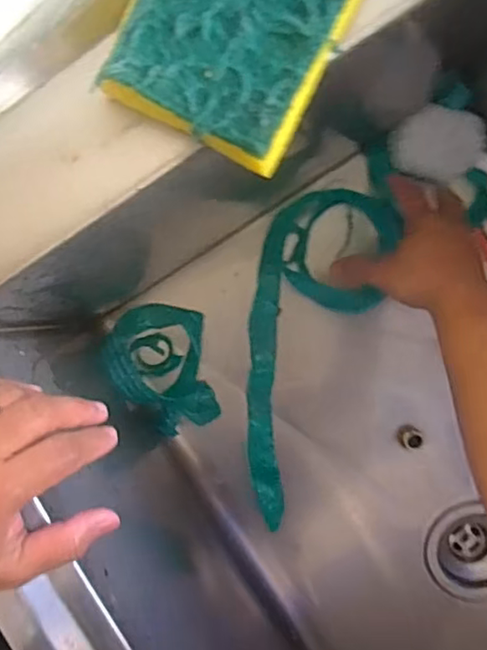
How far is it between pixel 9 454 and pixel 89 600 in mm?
101

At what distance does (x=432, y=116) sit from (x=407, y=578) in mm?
496

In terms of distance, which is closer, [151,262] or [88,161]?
[88,161]

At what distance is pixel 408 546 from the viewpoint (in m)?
0.718

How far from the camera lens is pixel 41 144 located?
32.5cm

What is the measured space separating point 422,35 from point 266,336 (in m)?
0.329

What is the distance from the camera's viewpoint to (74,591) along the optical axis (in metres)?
0.325

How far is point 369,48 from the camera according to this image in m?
0.665

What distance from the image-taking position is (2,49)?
311mm

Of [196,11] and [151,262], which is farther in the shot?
[151,262]

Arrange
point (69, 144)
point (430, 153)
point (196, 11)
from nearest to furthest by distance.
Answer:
1. point (196, 11)
2. point (69, 144)
3. point (430, 153)

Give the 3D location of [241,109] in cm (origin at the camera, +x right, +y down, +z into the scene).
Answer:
(-0.3, -10.0, 30.0)

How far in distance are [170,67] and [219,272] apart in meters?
0.429

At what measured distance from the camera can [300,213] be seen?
0.685 meters

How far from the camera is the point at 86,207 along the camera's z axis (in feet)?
1.058

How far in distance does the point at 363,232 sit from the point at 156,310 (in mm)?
244

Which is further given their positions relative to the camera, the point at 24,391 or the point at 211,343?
the point at 211,343

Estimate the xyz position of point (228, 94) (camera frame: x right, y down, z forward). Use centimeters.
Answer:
(-0.9, -10.7, 30.1)

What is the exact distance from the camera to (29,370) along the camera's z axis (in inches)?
16.75

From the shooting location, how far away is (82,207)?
32.3cm

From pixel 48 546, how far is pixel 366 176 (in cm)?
53.7

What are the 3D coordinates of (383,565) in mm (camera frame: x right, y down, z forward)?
(159, 282, 723)

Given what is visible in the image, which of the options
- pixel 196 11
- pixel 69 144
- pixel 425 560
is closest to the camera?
pixel 196 11
